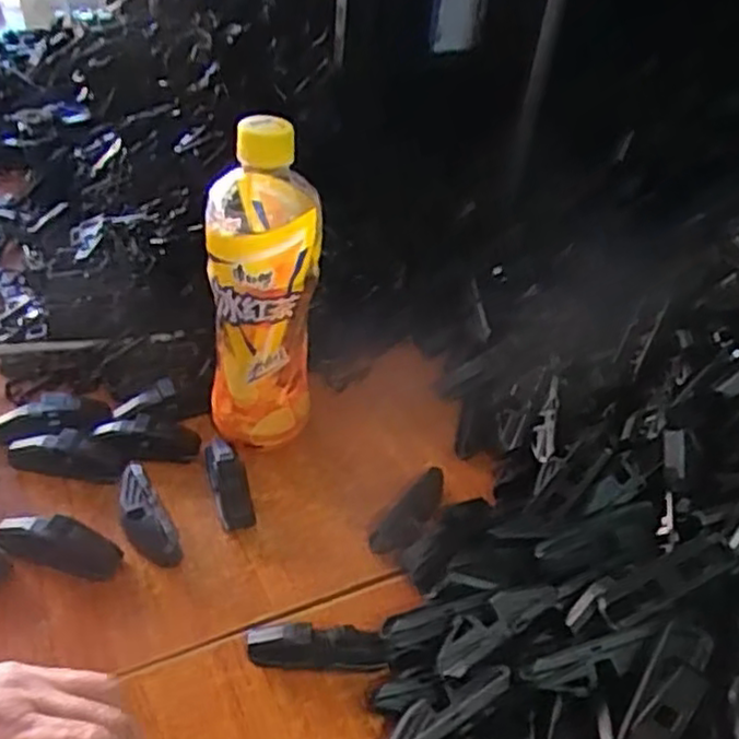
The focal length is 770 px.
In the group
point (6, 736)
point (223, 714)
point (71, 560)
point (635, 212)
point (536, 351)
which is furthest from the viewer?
point (635, 212)

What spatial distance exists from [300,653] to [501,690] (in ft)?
0.342

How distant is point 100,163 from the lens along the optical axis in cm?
68.1

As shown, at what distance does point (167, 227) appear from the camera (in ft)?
1.969

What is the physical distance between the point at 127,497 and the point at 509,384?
0.278 m

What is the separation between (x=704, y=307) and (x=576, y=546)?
215 mm

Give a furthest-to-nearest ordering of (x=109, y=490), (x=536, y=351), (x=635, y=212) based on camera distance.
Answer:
(x=635, y=212), (x=536, y=351), (x=109, y=490)

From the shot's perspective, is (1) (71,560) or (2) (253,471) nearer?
(1) (71,560)

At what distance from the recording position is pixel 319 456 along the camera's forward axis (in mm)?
528

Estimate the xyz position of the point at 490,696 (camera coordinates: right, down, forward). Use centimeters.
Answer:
(5.7, 15.4, 36.2)

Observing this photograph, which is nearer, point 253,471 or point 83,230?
point 253,471

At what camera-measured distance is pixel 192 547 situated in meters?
0.458

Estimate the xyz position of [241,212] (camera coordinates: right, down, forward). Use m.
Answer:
(-0.081, -0.098, 0.481)

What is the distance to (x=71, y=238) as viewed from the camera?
62.7cm

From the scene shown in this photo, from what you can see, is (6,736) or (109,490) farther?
(109,490)

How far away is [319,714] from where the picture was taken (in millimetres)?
386

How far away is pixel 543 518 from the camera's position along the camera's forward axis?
0.455 meters

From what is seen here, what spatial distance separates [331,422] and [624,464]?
0.670 feet

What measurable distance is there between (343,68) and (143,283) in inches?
11.72

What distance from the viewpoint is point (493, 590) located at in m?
0.401

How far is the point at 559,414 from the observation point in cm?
52.4

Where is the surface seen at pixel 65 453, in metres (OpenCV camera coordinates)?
(-0.192, 0.053, 0.485)

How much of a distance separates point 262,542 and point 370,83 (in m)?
0.491
